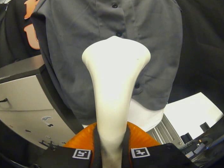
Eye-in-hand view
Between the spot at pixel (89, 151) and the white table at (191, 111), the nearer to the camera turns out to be the spot at pixel (89, 151).
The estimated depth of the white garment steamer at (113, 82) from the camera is 4.6 in.
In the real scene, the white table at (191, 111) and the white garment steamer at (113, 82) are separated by 32.2 in, point to point.
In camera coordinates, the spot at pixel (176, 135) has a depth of 19.3 in.
